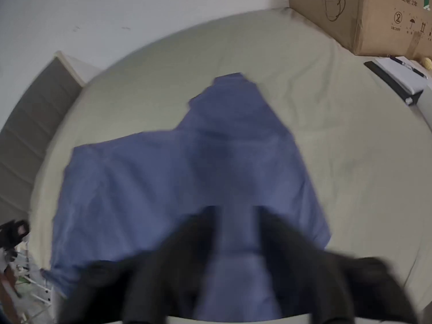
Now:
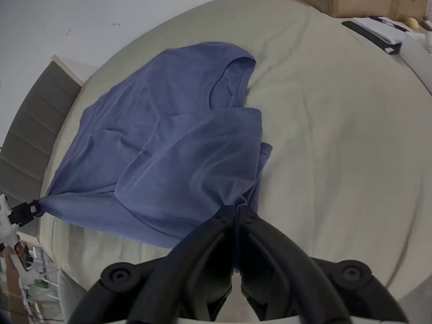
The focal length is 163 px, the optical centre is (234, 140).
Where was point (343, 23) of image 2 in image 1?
[365, 64]
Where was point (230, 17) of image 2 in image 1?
[249, 42]
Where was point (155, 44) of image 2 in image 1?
[166, 58]
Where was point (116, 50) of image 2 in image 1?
[123, 55]
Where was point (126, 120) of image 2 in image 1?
[133, 149]
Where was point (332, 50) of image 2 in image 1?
[356, 99]
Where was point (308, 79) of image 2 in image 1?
[334, 134]
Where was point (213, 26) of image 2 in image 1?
[231, 50]
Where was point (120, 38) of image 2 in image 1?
[129, 43]
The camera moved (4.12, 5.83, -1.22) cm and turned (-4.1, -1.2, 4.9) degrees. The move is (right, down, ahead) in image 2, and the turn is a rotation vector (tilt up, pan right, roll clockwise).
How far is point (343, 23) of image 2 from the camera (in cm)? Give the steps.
In image 1: (365, 64)
Lens distortion: too large to triangulate
Depth ≈ 29.1 cm
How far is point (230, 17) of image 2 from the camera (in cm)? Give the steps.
In image 1: (249, 42)
Lens distortion: too large to triangulate
Depth ≈ 43.9 cm
